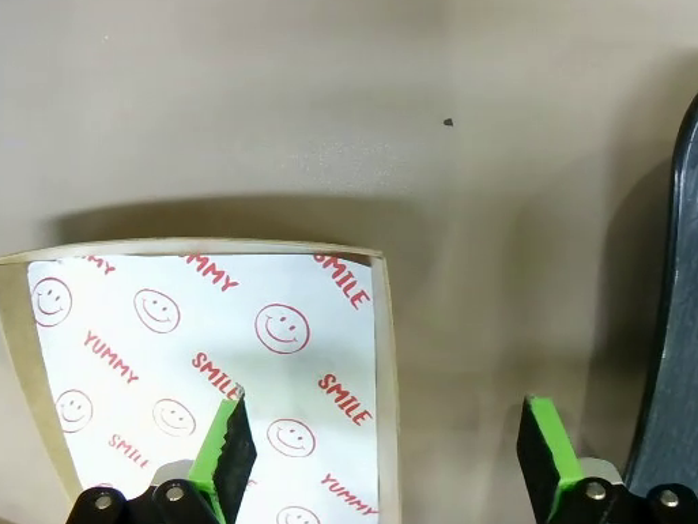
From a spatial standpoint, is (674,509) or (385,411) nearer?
(674,509)

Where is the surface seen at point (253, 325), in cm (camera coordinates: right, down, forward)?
(-3.1, 2.0, 15.6)

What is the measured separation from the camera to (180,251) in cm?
14.7

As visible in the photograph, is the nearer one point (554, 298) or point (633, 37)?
point (633, 37)

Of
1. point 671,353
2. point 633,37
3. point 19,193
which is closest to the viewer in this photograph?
point 633,37

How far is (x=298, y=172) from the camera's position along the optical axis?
0.139 m

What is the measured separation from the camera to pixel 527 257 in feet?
0.446

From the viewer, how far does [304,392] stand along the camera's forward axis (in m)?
0.162

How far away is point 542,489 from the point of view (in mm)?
102

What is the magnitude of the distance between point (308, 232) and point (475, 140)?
0.054 metres

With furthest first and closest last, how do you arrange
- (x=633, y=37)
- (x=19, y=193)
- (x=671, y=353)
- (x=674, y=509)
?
(x=19, y=193)
(x=671, y=353)
(x=633, y=37)
(x=674, y=509)

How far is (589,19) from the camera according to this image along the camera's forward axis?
11.2cm

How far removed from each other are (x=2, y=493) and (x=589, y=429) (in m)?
0.319

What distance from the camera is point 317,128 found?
134 mm

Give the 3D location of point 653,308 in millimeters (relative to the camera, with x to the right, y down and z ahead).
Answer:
(95, 14, 133)

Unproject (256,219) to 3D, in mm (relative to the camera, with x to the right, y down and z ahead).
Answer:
(-28, -13, 145)

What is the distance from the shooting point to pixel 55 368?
16.0cm

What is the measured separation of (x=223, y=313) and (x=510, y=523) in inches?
5.32

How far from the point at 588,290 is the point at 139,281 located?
0.471ft

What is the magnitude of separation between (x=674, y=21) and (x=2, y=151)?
0.758 ft

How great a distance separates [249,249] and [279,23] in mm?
67

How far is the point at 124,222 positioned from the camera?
0.153 meters

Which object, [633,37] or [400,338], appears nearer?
[633,37]
